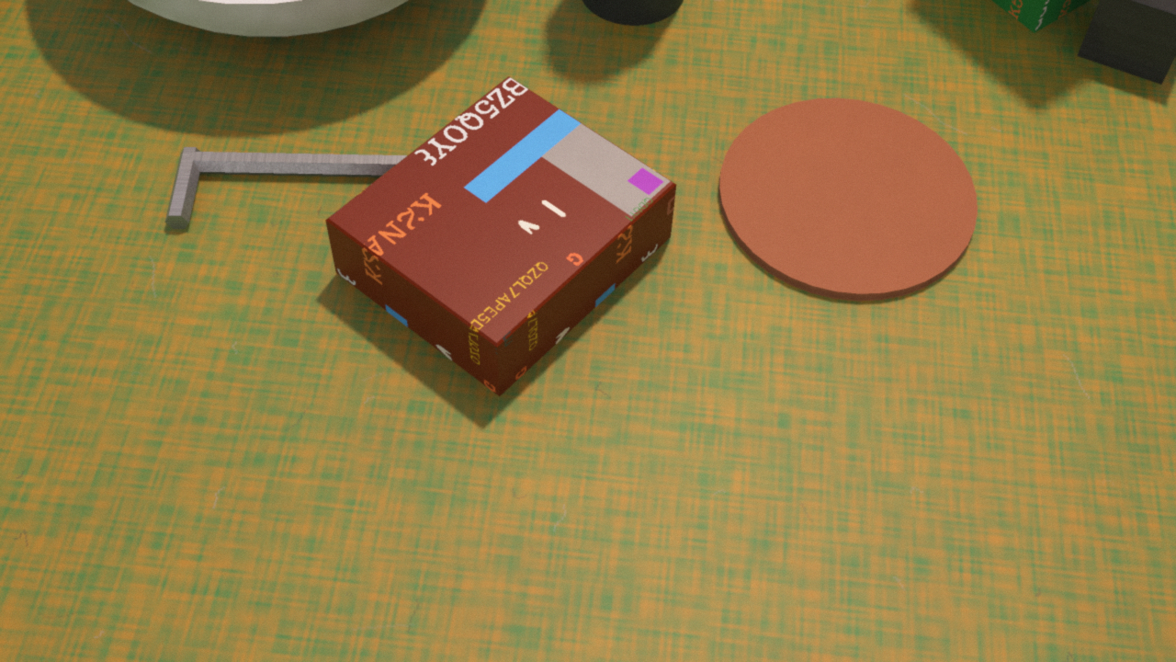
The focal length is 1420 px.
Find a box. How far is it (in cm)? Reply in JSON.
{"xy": [502, 232], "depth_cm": 45.1}
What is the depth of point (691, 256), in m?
0.48
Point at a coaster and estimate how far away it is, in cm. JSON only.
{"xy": [847, 199], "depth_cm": 49.5}
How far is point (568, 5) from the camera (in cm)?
55.5
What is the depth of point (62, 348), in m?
0.46
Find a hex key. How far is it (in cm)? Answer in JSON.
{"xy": [263, 166], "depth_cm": 49.6}
